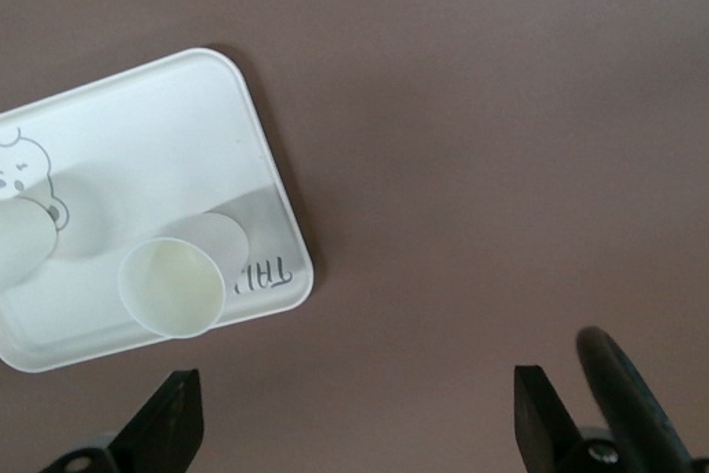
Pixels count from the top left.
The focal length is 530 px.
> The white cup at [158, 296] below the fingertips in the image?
no
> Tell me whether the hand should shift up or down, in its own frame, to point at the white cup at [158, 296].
down
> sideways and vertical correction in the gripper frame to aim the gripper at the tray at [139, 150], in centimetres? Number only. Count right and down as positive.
(-18.9, -5.3)
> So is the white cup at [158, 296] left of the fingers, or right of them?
left
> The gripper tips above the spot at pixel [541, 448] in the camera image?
yes
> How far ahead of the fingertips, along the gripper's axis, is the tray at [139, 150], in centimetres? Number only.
27.0
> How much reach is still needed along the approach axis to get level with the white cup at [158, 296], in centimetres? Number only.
21.8
